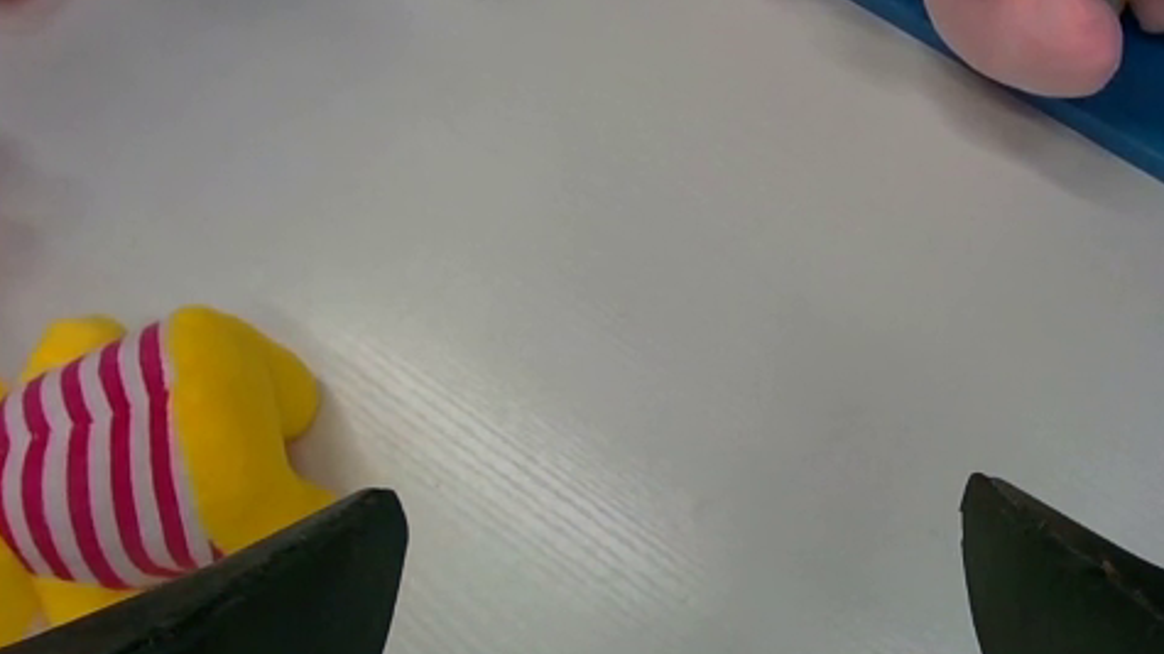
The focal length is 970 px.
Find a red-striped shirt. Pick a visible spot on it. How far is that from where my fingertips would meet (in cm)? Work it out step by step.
Where the fingertips would meet: at (679, 505), depth ≈ 14.9 cm
Red-striped shirt: at (79, 464), depth ≈ 27.8 cm
Forward = object depth − fingertip depth = 27.8 − 14.9 = 12.9 cm
Right of the fingertips ≈ -17.9 cm
Down from the fingertips ≈ 0.5 cm
Distance = √(forward² + right² + down²) = √(12.9² + (-17.9)² + 0.5²) = 22.1 cm
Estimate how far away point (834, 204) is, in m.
0.391
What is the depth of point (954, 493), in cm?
34.2
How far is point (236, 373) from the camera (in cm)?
30.2
